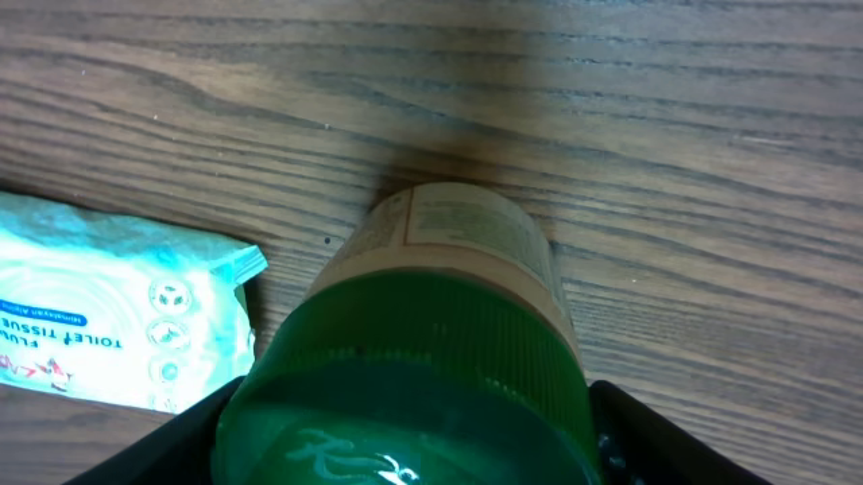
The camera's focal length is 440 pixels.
The wipes pack doesn't move, so does the green lid have to travel farther from the camera or closer to the camera to get to it?
(A) farther (B) closer
A
Someone wants to drag the green lid to the wipes pack. Do they drag it right or left in the picture?
(A) left (B) right
A
which vertical way in the frame should the gripper move to stay clear of the green lid?
(A) up (B) down
B
